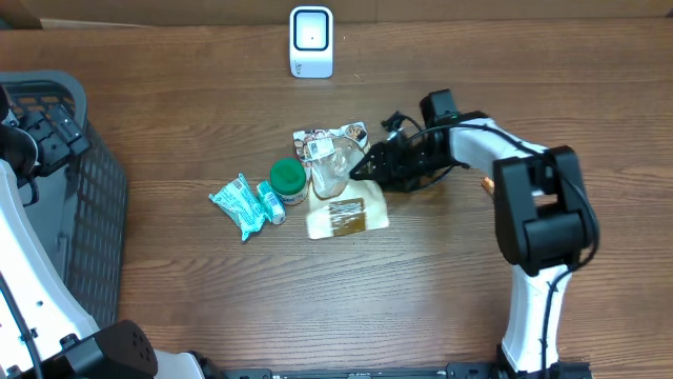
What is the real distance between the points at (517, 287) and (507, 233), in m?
0.097
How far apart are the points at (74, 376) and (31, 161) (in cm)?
25.0
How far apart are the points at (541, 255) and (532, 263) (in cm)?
1.3
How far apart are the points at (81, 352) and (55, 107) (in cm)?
35.3
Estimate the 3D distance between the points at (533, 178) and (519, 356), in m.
0.254
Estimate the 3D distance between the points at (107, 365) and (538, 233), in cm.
45.0
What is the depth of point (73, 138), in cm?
59.9
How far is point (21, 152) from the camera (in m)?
0.509
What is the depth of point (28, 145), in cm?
52.9
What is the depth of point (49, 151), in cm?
57.5
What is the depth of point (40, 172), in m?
0.572
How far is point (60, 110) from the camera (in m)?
0.603
